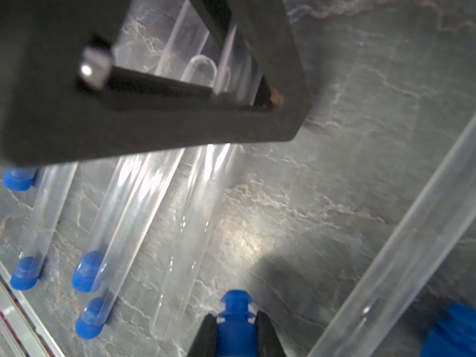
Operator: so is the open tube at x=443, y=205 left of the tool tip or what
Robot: Nope.
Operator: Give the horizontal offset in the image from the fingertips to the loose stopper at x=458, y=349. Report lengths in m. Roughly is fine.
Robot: 0.07 meters to the right.
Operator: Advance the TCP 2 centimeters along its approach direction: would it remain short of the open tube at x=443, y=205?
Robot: Nope.
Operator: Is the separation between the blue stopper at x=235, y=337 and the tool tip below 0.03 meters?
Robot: Yep.
